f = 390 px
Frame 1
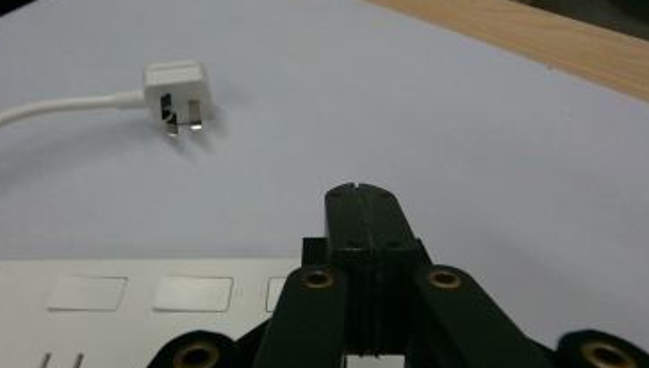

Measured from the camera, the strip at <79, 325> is 14.3 cm away.
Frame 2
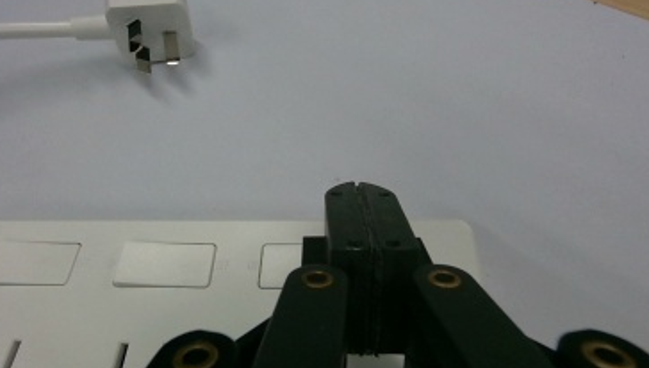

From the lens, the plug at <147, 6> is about 17.1 cm away.
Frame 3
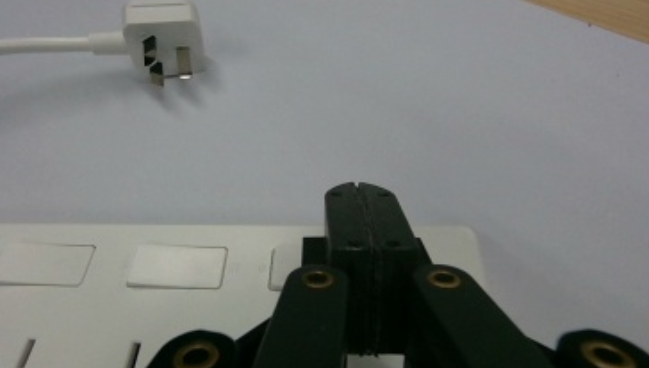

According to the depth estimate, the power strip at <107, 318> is 10.9 cm from the camera.
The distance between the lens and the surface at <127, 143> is 18.2 cm.
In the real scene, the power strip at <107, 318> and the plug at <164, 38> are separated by 13.3 cm, point to point.
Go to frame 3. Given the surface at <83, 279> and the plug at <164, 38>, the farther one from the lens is the plug at <164, 38>.
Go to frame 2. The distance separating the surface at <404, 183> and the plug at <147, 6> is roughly 13.6 cm.
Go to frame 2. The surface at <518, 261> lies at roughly 13.5 cm from the camera.
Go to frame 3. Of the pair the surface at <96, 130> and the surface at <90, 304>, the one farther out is the surface at <96, 130>.
